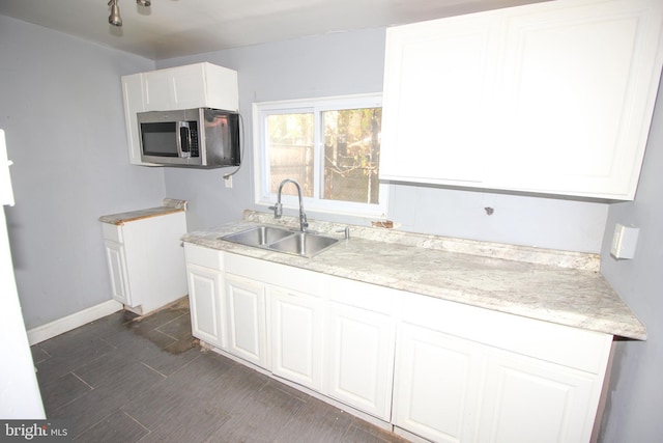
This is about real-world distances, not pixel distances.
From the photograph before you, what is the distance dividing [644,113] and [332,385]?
74.9 inches

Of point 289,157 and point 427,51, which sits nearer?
point 427,51

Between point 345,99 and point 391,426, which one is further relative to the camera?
point 345,99

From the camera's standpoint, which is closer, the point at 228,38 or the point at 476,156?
the point at 476,156

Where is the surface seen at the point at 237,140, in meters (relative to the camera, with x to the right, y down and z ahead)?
(-0.80, -0.69, 2.53)

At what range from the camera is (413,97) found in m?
1.54

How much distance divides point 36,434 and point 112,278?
2.30 meters

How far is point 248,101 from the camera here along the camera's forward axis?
8.07ft

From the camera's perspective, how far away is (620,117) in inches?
46.5

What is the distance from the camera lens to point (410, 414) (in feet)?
4.98

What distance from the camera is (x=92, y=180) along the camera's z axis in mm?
2555

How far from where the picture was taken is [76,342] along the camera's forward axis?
2342 millimetres

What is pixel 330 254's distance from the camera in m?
1.76

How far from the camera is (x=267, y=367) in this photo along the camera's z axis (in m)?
1.93

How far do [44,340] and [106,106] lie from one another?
1.97 m

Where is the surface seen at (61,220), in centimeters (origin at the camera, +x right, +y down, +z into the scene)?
(-217, -1, 239)

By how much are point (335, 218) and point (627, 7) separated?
5.81 feet

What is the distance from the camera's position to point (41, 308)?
2.32 m

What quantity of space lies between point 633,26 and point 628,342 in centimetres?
123

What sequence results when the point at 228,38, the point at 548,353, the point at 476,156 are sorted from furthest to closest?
1. the point at 228,38
2. the point at 476,156
3. the point at 548,353

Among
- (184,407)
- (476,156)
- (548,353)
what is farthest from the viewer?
(184,407)

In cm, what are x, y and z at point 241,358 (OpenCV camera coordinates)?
(-63, 97, 210)

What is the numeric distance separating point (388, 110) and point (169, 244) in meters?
2.38
